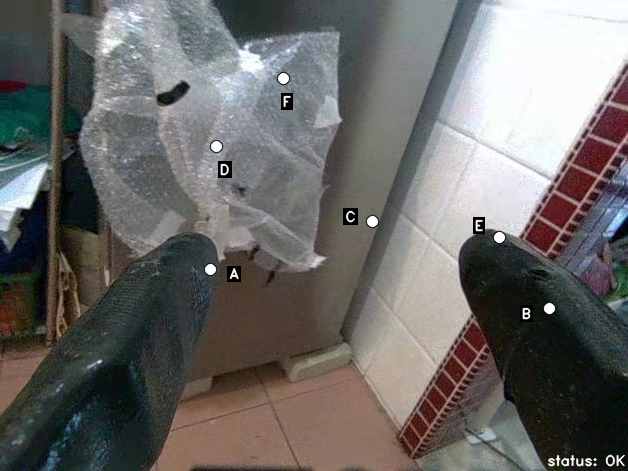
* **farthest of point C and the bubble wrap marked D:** Point C
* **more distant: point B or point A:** Point A
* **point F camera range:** 55 centimeters
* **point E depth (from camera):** 10 centimeters
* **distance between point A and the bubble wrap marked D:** 46 centimeters
